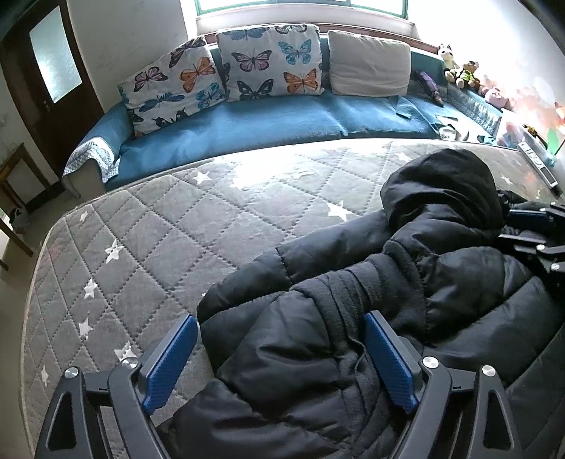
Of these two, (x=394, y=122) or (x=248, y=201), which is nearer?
(x=248, y=201)

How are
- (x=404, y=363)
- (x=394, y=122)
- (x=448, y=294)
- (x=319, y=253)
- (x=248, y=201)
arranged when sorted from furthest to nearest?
(x=394, y=122)
(x=248, y=201)
(x=319, y=253)
(x=448, y=294)
(x=404, y=363)

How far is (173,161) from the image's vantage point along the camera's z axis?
44.15 inches

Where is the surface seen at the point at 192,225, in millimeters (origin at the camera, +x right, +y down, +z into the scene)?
(-112, -7, 277)

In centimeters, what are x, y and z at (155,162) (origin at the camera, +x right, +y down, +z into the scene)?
(-71.1, -39.1, 113.9)

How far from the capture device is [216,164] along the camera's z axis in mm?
362

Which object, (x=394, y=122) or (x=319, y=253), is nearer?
(x=319, y=253)

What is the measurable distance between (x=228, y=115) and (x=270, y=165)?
4.200ft

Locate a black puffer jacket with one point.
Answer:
(448, 290)

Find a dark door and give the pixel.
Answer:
(51, 64)

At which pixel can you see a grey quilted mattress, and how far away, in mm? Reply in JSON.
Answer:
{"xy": [164, 234], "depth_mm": 270}

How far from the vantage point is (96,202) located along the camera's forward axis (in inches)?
13.16

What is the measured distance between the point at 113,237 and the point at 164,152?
3.699 ft

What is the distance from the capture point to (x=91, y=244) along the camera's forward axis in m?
0.267

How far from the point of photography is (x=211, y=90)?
1.455 metres

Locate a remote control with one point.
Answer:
(538, 162)

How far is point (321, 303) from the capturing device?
0.496 ft

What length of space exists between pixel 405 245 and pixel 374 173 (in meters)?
0.198

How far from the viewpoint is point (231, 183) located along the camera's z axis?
32.5 cm

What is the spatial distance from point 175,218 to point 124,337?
165mm

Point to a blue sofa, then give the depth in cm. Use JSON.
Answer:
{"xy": [259, 120], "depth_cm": 130.7}

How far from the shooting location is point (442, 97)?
162.7 cm
